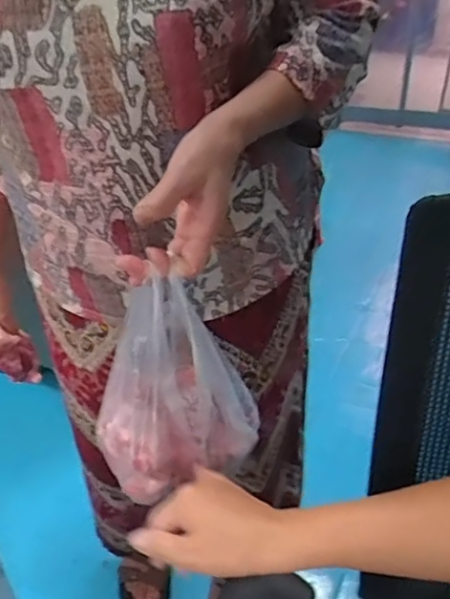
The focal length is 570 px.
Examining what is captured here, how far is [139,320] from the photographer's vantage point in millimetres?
511

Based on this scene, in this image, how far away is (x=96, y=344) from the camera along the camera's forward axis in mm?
722

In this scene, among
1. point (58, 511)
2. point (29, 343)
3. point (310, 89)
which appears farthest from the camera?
point (58, 511)

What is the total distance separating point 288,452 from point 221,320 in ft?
1.09

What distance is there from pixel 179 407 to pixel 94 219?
205 millimetres

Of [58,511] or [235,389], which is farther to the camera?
[58,511]

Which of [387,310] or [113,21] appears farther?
[387,310]

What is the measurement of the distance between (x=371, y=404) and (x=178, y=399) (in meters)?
1.30

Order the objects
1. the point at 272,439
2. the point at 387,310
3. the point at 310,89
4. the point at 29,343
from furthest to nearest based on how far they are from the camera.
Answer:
the point at 387,310, the point at 29,343, the point at 272,439, the point at 310,89

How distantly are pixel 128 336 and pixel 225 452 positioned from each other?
158mm

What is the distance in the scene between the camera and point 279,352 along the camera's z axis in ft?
2.37

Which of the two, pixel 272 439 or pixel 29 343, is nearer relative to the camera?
pixel 272 439

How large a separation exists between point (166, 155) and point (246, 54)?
0.12 m

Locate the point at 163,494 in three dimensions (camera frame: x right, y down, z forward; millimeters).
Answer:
(-59, 187, 540)

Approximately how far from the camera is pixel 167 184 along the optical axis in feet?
1.42

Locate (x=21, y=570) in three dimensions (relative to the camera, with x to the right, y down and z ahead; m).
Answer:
(-0.445, 0.594, 1.229)

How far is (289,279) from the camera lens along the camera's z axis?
69.1 cm

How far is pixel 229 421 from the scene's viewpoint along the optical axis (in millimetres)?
562

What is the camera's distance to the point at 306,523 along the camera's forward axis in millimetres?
413

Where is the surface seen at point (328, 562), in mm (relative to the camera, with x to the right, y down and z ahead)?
(74, 190, 403)

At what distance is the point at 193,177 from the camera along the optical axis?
0.43 m

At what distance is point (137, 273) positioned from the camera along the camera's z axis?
472mm

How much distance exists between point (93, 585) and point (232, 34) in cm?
115.5
